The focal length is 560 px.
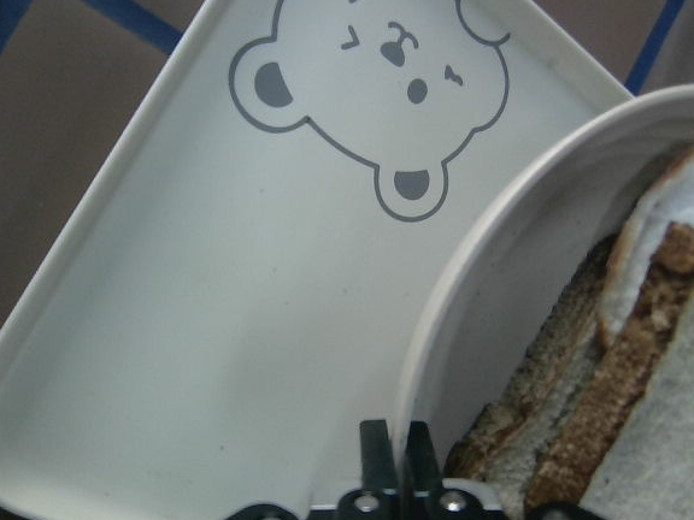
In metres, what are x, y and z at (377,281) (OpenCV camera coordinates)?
(0.013, 0.009, 0.236)

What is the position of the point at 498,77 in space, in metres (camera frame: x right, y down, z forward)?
(0.068, -0.082, 0.249)

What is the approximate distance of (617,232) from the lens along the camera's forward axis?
0.548 ft

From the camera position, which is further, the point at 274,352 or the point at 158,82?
the point at 274,352

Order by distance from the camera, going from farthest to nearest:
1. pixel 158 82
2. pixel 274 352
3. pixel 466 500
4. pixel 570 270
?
1. pixel 274 352
2. pixel 158 82
3. pixel 570 270
4. pixel 466 500

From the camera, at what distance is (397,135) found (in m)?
0.234

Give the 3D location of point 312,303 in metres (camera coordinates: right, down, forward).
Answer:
(-0.014, 0.018, 0.226)

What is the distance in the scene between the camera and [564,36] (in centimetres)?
25.2

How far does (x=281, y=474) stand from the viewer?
0.226m

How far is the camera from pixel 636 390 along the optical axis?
0.475ft

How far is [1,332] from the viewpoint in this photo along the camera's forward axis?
0.181 m

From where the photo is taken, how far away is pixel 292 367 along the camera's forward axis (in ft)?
0.737

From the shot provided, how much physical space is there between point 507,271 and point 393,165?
0.091m

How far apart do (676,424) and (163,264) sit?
170mm

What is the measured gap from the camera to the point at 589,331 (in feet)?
0.501

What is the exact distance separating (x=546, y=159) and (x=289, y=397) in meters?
0.137

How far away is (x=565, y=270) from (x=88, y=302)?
0.160 m

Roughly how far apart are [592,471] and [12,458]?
184 mm

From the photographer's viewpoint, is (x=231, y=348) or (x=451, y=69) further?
(x=451, y=69)

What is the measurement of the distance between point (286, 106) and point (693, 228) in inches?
5.67

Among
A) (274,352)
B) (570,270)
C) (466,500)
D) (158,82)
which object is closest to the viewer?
(466,500)

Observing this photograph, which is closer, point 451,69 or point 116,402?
point 116,402

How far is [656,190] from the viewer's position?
155mm
